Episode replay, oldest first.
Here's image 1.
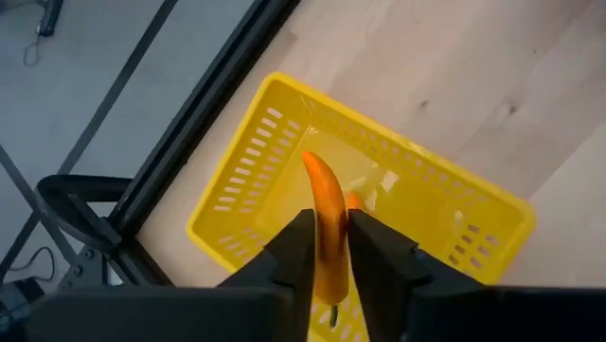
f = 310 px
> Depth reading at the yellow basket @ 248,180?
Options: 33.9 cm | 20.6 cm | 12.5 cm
20.6 cm
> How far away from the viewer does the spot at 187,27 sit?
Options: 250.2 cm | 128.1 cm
128.1 cm
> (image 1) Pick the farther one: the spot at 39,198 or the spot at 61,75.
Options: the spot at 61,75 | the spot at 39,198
the spot at 61,75
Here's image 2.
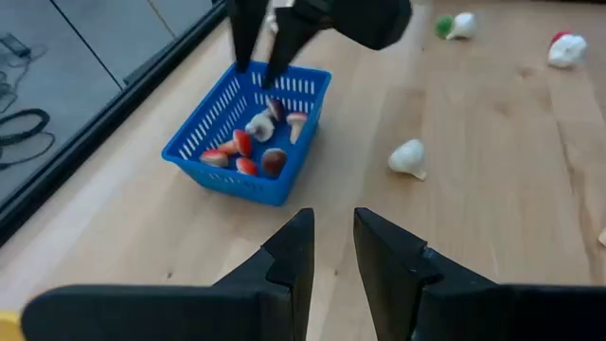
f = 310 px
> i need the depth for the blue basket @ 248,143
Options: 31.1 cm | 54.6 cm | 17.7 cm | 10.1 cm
31.1 cm
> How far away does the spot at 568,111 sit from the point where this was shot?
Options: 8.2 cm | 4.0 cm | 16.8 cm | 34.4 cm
34.4 cm
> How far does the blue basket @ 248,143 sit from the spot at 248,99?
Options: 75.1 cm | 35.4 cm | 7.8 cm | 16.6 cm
7.8 cm
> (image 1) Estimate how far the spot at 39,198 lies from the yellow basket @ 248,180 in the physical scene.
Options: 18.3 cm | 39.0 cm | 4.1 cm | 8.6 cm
18.3 cm
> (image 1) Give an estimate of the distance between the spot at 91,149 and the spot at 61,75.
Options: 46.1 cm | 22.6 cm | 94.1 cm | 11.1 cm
46.1 cm
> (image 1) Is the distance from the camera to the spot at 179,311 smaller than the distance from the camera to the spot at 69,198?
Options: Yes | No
Yes
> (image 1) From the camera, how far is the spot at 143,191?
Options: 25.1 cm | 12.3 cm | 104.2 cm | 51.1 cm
25.1 cm
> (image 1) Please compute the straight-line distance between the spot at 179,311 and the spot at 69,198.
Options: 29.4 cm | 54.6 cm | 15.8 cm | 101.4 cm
29.4 cm
